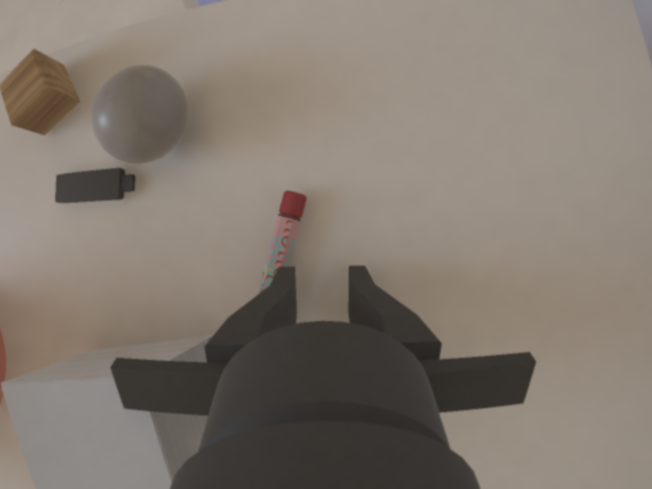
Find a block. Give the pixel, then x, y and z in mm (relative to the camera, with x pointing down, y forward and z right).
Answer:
(95, 426), at (61, 121, -77)

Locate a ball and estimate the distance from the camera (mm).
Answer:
(140, 114), 147 mm

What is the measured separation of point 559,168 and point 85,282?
22.9 centimetres

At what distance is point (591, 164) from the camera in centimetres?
16.5

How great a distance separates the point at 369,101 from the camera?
0.176m

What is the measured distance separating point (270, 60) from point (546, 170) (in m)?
0.131

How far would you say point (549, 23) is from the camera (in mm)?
166

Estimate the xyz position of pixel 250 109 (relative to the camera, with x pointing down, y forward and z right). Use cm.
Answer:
(-6.0, 18.2, -3.3)

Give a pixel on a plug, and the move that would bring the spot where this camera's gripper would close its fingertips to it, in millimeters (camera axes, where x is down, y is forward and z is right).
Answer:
(94,185), offset (-46, 16, -110)

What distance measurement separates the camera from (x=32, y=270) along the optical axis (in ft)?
0.643

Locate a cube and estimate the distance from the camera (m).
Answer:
(38,93), 0.164 m

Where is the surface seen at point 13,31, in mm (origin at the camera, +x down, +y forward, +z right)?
(-137, 201, -198)

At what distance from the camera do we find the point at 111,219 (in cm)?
19.0

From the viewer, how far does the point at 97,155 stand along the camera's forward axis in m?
0.191

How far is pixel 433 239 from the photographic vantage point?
0.569ft

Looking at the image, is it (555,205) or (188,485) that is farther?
(555,205)

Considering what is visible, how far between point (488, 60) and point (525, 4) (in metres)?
0.039

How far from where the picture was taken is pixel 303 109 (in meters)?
0.179

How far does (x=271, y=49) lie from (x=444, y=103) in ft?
0.265
